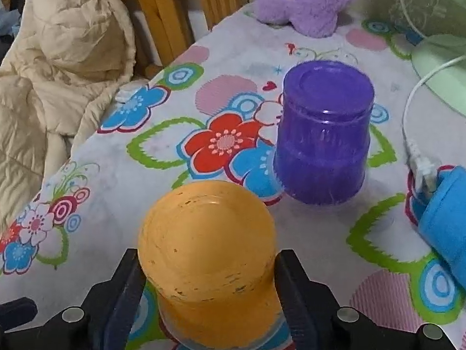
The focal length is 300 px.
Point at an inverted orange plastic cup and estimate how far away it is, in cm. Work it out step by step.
Location: (210, 262)
Opposite edges: (144, 273), (274, 263)
Apparent size = sqrt((274 - 144)^2 + (273 - 263)^2) = 130 px
True size ≈ 4.8 cm
Depth = focal length * true size / apparent size = 300 * 4.8 / 130 = 11.1 cm
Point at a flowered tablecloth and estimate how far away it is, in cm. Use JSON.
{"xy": [163, 150], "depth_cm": 25.7}
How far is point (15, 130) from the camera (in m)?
0.362
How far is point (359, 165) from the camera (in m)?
0.168
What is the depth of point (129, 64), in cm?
63.2
